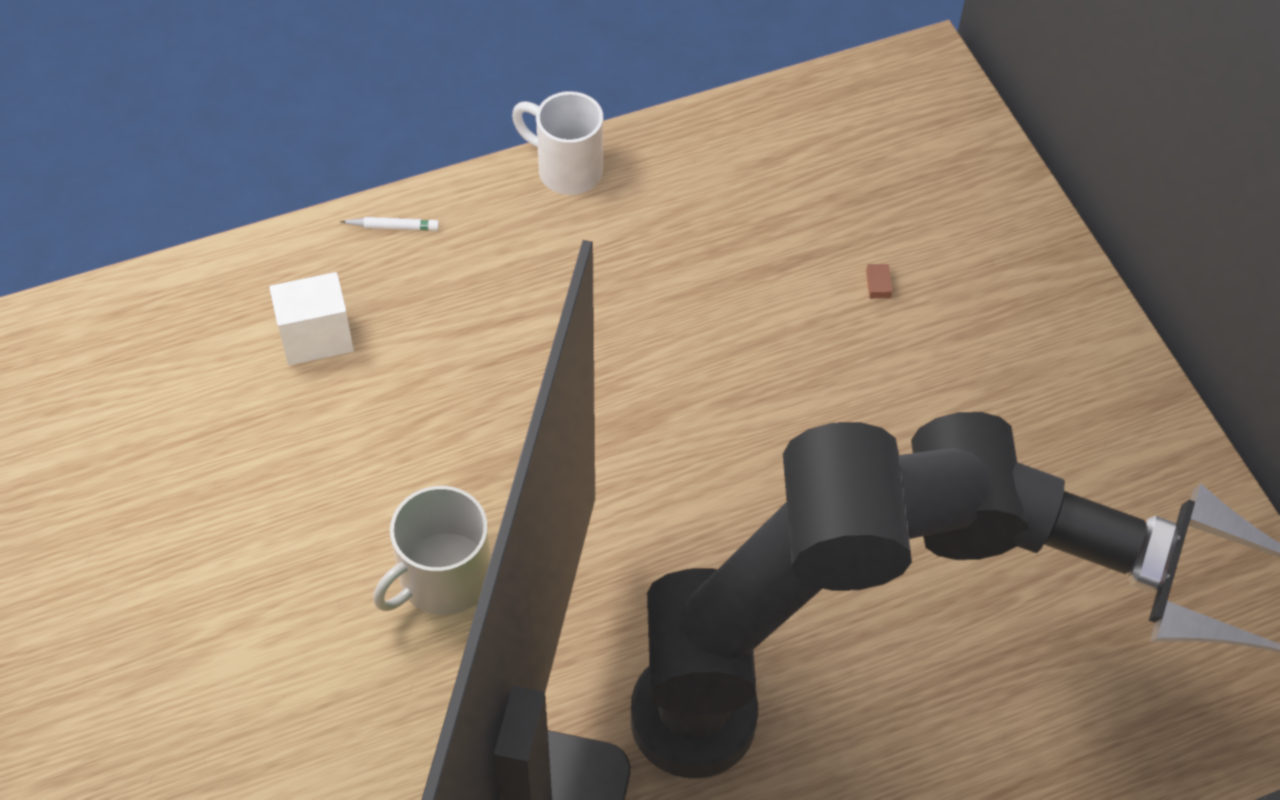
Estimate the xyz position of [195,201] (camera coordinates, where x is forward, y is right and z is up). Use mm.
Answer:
(3079, -725, 324)

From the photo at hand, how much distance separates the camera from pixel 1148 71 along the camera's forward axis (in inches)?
71.62

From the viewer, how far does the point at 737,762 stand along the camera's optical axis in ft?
5.414

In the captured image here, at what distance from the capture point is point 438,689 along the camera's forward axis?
1689mm

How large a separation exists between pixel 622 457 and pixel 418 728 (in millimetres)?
334

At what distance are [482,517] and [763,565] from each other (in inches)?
14.55

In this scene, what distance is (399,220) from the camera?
6.441ft

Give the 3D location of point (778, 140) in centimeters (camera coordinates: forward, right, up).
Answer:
(204.5, 15.0, 28.1)

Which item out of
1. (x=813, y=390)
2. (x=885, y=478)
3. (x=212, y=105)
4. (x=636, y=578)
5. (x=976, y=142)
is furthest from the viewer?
(x=212, y=105)

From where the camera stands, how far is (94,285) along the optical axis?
1.925 meters

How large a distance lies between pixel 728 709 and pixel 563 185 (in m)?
0.670

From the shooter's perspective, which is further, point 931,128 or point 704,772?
point 931,128

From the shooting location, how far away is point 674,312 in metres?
1.918

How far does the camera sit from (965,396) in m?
1.868

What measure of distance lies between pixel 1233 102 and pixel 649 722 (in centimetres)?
76.2

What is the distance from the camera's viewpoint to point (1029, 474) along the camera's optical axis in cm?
152.9

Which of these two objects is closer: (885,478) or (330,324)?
(885,478)
